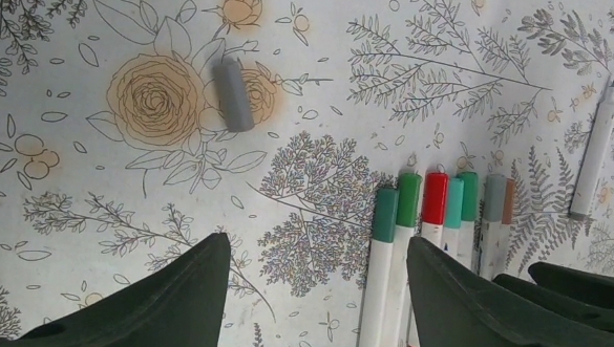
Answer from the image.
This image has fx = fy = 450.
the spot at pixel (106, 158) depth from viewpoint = 19.2 centimeters
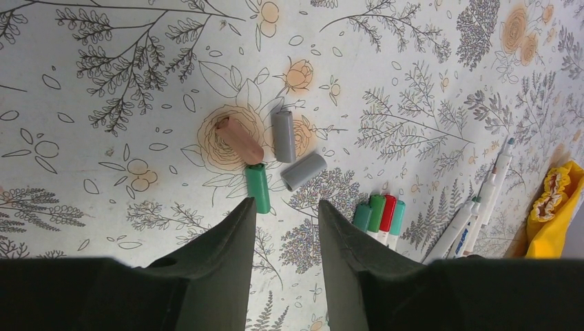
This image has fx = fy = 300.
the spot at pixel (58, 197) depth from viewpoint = 13.7 centimeters
